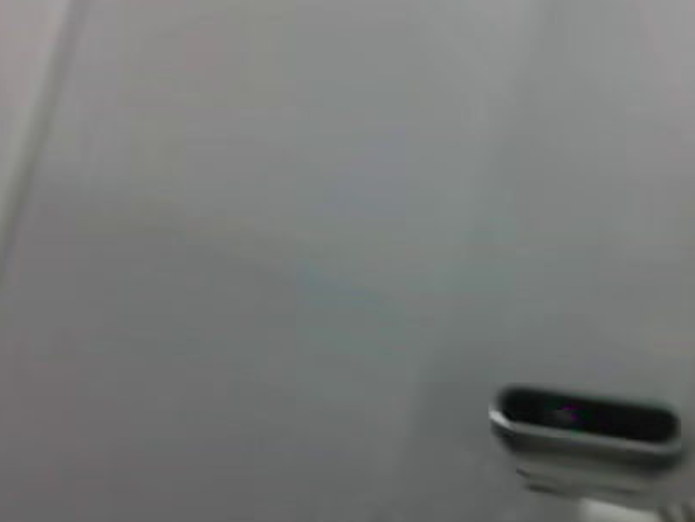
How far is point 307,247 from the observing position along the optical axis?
0.895 metres

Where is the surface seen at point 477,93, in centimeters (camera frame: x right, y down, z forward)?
(11.0, -14.2, 91.1)

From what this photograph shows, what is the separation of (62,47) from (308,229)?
0.874 feet

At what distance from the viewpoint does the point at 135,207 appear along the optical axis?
90.2cm

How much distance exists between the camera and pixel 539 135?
91.1 centimetres

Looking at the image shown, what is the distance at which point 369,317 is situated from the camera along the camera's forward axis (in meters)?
0.887

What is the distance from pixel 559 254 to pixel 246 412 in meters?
0.296

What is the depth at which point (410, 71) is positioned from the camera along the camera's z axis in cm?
91.4

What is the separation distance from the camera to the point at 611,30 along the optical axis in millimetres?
926

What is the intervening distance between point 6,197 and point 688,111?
58.2cm

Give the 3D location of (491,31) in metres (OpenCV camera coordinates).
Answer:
(0.122, -0.195, 0.918)

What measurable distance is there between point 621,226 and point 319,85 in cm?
28.3

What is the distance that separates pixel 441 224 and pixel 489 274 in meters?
0.059

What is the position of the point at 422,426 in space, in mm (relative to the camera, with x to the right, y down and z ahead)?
(62, 138, 876)

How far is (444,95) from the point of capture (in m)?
0.911

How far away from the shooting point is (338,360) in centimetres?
88.3

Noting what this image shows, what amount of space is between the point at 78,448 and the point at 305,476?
19.5 cm

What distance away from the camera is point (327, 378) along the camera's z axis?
2.890 feet
